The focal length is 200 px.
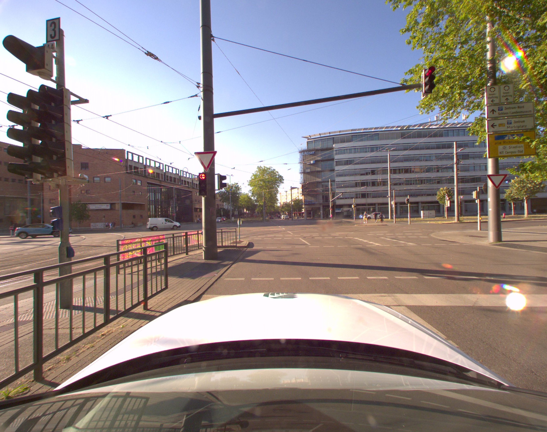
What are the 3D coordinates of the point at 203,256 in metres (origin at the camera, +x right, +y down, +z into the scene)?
(-2.83, 1.59, 7.89)

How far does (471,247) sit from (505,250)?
113cm

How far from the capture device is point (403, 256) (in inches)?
291

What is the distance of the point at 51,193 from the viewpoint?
50795 millimetres

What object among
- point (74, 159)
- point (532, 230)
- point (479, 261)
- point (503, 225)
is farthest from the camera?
point (503, 225)

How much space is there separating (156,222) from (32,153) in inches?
1173

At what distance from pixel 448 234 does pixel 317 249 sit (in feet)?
38.0

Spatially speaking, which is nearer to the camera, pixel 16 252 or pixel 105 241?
pixel 16 252

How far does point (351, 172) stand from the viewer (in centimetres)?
5919

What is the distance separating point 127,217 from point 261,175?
137 ft

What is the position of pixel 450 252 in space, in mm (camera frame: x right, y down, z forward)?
(6845, 1461, 8070)

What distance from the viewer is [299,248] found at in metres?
9.62

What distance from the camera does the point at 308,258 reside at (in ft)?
24.0

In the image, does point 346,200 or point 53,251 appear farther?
point 346,200

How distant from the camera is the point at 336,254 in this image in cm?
785

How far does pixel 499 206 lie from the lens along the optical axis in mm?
57854

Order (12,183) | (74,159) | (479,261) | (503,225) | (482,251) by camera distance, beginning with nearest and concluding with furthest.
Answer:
(74,159), (479,261), (482,251), (503,225), (12,183)

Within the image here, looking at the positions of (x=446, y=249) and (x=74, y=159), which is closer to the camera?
(x=74, y=159)

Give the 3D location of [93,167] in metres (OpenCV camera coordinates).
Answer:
(-46.86, -11.87, 52.22)

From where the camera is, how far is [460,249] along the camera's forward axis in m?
8.57

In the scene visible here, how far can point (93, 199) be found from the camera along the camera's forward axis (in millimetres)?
52153

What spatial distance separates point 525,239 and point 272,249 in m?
12.8

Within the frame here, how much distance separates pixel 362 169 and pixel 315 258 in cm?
5815
